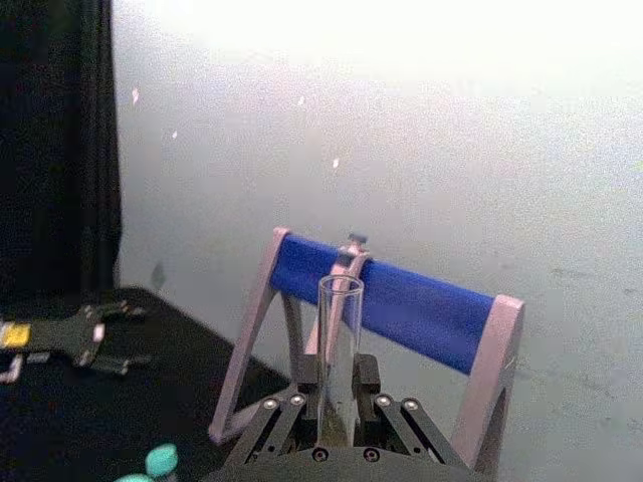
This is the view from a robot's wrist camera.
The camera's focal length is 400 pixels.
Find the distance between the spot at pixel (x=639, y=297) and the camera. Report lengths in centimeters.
Approx. 35.3 centimeters
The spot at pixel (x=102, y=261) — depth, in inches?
Approx. 39.6 inches
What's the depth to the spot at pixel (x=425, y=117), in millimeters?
Approx. 468 millimeters
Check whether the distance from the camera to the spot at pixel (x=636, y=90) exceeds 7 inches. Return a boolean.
True
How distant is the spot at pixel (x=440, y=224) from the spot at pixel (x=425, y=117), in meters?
Approx. 0.128 meters
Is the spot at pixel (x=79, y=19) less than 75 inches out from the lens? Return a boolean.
True
